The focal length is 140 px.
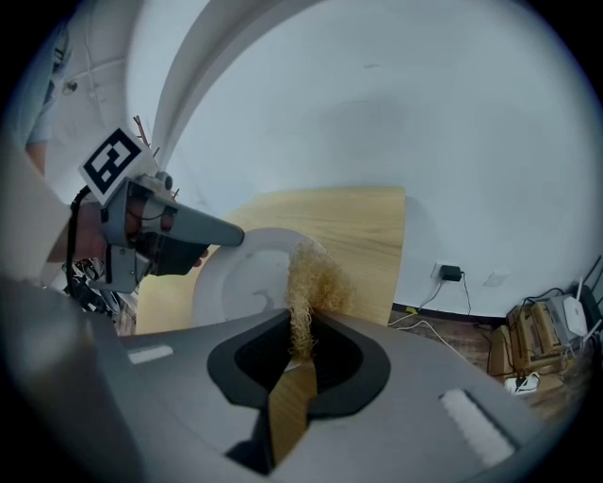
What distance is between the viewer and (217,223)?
132 millimetres

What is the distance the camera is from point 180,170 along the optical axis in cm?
101.2

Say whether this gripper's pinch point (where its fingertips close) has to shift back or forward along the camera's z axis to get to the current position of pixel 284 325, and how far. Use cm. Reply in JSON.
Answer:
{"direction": "back", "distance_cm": 2.3}

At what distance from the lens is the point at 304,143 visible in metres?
0.402

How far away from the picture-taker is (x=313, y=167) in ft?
1.440

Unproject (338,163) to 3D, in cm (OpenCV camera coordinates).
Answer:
(10.5, -23.0, 38.8)

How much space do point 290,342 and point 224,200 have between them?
985mm

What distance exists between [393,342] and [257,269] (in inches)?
5.54

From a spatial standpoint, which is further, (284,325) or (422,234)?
(422,234)

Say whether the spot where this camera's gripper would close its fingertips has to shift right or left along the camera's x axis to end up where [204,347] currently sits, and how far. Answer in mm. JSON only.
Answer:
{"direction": "left", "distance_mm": 37}

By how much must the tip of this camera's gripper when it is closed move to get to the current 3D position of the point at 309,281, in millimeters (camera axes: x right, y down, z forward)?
(12, -22, 1)

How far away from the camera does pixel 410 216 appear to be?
1.190 feet

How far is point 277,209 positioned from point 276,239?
10.11 inches

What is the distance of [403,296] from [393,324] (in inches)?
7.90

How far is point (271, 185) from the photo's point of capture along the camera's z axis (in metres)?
0.581

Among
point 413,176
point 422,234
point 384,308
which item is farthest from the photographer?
point 422,234

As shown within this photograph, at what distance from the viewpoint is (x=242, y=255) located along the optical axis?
0.160 m

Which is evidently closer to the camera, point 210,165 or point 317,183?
point 317,183

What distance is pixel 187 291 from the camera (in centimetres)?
21.7

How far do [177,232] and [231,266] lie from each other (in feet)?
0.229

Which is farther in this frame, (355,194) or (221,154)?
(221,154)

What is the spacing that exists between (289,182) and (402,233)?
1.473 feet

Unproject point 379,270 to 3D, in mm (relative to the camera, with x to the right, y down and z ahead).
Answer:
(88, 34, 152)

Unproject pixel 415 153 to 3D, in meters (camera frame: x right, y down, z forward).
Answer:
(0.273, -0.214, 0.263)

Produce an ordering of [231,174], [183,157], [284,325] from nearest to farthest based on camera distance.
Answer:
[284,325]
[231,174]
[183,157]

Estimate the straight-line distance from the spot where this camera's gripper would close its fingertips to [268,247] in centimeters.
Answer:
7.8

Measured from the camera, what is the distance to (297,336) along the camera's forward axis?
0.089 metres
